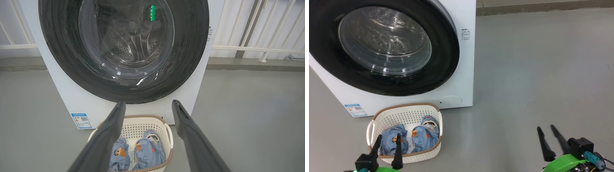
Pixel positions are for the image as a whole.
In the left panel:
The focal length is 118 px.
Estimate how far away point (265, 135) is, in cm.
58.9
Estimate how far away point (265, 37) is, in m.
1.235
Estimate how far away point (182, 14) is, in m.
0.320
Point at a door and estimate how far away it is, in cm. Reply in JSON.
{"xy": [190, 48], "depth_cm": 36.3}
